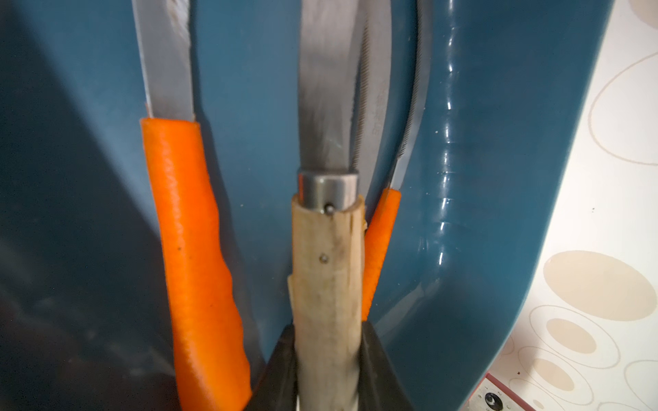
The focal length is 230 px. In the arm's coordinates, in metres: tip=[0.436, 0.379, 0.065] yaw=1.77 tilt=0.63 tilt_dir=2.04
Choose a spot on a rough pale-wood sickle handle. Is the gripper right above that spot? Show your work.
Rough pale-wood sickle handle: at (327, 271)
Going straight down, the gripper lands at: (289, 285)
Error right in the image ≈ -0.013 m (as if seen from straight overhead; perspective puts the point's pixel right of the landing spot)
Error up in the image ≈ 0.042 m
Image right, in the arm's axes = (cos(yaw), sin(yaw)) = (cos(1.77), sin(1.77)) = (-0.198, 0.980)
Image up, in the arm's axes = (-sin(yaw), cos(yaw)) = (-0.980, -0.198)
Move = error right * image right + error up * image up = -0.013 * (-0.198, 0.980) + 0.042 * (-0.980, -0.198) = (-0.039, -0.021) m
New position = tip + move = (0.436, 0.379) + (-0.039, -0.021) = (0.397, 0.358) m
Length of the move = sqrt((-0.039)^2 + (-0.021)^2) = 0.044 m
Lined up (within 0.02 m)? 0.044 >= 0.02, so no
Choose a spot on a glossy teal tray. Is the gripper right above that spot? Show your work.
Glossy teal tray: at (480, 178)
Going straight down, the gripper lands at: (289, 285)
Error right in the image ≈ 0.138 m
Error up in the image ≈ 0.045 m
Image right, in the arm's axes = (cos(yaw), sin(yaw)) = (cos(1.77), sin(1.77)) = (-0.198, 0.980)
Image up, in the arm's axes = (-sin(yaw), cos(yaw)) = (-0.980, -0.198)
Move = error right * image right + error up * image up = 0.138 * (-0.198, 0.980) + 0.045 * (-0.980, -0.198) = (-0.071, 0.126) m
New position = tip + move = (0.436, 0.379) + (-0.071, 0.126) = (0.365, 0.505) m
Length of the move = sqrt((-0.071)^2 + 0.126^2) = 0.145 m
Lined up (within 0.02 m)? 0.145 >= 0.02, so no
